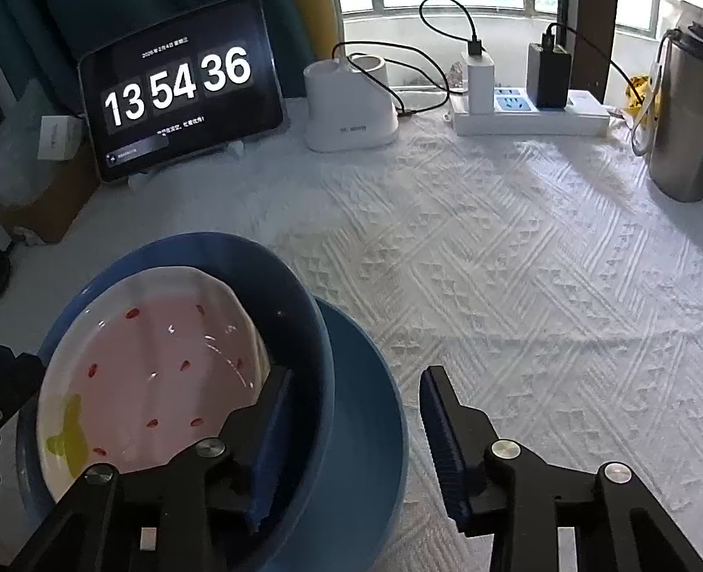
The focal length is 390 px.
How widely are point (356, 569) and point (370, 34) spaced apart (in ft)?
6.37

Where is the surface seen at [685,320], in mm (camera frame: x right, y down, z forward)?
(245, 28, 204)

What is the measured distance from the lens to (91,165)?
15.81 inches

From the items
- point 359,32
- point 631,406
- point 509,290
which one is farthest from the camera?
point 359,32

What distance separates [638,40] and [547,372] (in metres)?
2.17

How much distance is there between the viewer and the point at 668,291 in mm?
222

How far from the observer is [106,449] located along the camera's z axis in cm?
14.9

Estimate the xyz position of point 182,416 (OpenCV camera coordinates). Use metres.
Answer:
(-0.083, 0.065, 0.170)

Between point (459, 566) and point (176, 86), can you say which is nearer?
point (459, 566)

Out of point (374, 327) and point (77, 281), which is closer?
point (374, 327)

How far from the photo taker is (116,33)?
355 millimetres

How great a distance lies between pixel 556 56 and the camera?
300mm

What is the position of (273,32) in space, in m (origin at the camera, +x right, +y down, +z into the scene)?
(-0.092, -0.293, 0.372)

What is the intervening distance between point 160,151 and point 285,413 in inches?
15.99

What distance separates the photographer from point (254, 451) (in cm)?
8.0

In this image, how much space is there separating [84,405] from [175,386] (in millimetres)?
50

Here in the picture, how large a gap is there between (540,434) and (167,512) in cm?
19.8

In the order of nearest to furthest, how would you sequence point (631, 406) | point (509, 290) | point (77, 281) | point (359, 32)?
point (631, 406) → point (509, 290) → point (77, 281) → point (359, 32)

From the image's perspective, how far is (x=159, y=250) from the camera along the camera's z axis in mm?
176

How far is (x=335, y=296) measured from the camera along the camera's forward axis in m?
0.27

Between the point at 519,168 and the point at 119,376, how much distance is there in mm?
357

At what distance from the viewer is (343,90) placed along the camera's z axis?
0.37 metres

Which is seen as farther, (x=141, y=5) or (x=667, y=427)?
(x=141, y=5)
